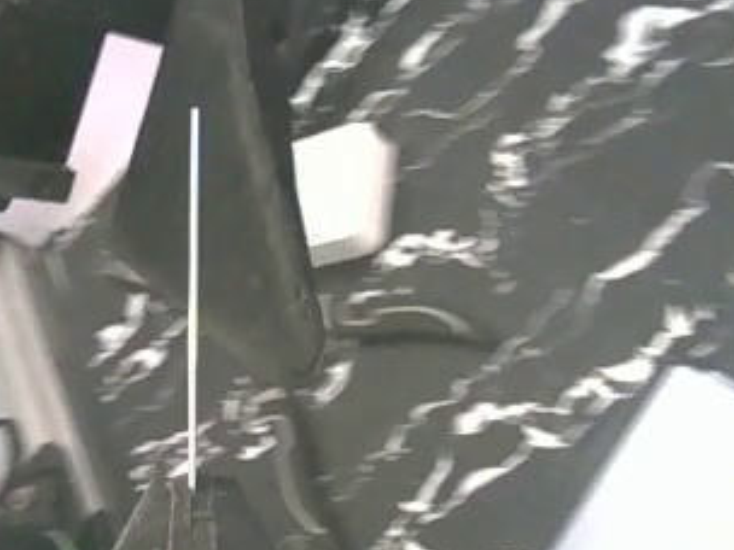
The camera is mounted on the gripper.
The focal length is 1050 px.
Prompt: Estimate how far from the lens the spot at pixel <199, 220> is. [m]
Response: 0.234 m

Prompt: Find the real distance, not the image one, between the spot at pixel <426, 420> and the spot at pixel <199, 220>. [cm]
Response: 28.1 cm

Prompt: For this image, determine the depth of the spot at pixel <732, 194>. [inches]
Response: 17.9 in

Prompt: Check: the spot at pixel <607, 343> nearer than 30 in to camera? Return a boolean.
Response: True

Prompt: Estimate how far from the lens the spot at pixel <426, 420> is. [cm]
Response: 49.5 cm

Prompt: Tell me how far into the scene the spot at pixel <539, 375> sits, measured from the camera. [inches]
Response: 18.5 in

